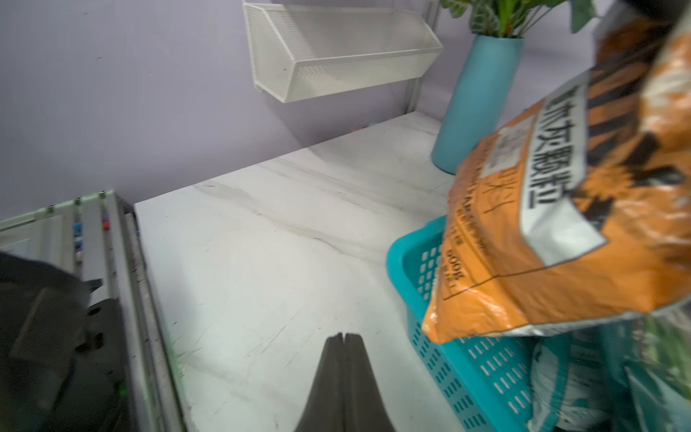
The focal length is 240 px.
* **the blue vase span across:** 3.3 inches
